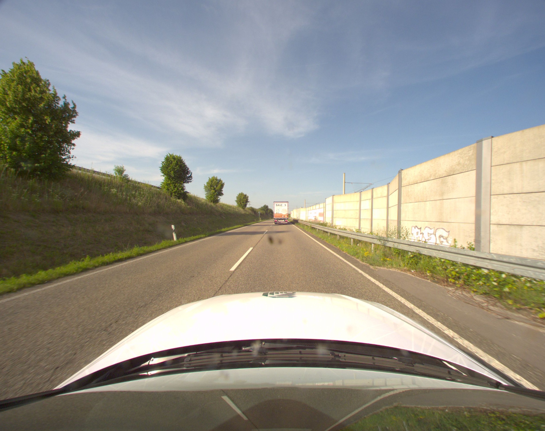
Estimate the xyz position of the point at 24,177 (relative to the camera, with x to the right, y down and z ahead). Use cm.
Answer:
(-1319, -190, 1066)

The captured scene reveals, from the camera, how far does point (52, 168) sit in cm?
1137

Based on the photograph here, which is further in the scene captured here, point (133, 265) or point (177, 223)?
point (177, 223)

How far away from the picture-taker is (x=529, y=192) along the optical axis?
6.34 metres

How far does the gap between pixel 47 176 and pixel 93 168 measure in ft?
20.1

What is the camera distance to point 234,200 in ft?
239

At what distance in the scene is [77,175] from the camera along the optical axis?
14.6m

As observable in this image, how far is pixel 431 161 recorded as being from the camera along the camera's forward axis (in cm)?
991

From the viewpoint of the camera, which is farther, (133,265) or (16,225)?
(16,225)

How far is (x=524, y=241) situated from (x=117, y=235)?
677 inches

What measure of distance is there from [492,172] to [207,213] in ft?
95.9

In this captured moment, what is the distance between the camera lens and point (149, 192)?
68.3 feet

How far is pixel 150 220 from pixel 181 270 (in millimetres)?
12278

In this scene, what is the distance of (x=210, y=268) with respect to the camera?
5816 millimetres

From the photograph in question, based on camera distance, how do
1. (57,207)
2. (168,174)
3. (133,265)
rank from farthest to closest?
(168,174)
(57,207)
(133,265)

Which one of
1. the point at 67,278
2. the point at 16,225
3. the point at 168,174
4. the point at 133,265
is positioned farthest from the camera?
the point at 168,174

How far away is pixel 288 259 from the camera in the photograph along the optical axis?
701cm

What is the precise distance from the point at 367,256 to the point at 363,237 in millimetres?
1746

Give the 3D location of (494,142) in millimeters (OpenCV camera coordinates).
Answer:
(7639, -2468, 7134)

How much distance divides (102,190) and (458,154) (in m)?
20.9

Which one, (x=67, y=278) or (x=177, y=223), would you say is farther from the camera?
(x=177, y=223)

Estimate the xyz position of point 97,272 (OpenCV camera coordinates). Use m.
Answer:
(-4.58, 1.46, 5.23)

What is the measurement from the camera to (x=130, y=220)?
548 inches
